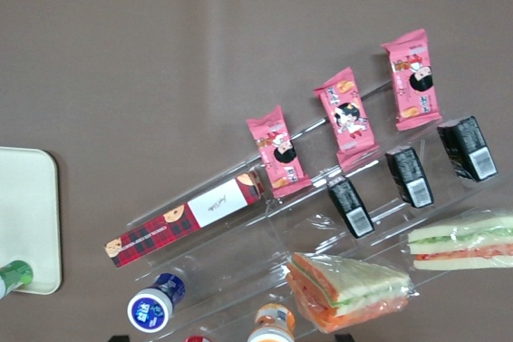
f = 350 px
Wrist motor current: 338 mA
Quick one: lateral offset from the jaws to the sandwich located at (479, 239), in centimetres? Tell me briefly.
23.0 centimetres to the right, approximately.
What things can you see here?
Pink snack packets, small black packages, wrapped sandwiches, a plaid cookie box, bottles, a clear rack and a pale tray.
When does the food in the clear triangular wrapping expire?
I can't tell its expiry date from the photo.
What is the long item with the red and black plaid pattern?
It's a long box with pictures of cookies on it.
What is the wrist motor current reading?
338 mA
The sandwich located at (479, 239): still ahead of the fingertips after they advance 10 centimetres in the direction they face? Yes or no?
Yes
